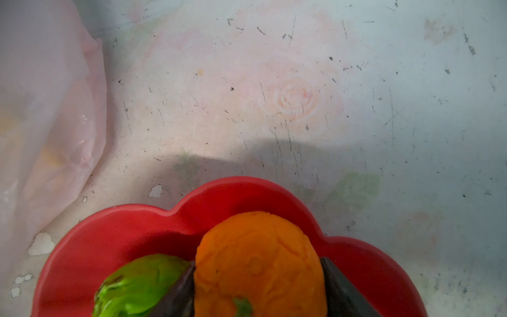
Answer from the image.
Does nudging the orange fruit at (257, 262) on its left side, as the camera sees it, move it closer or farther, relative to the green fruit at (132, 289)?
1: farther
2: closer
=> 1
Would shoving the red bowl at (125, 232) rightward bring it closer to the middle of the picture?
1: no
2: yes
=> 2
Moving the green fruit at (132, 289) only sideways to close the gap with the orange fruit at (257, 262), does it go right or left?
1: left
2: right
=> 2
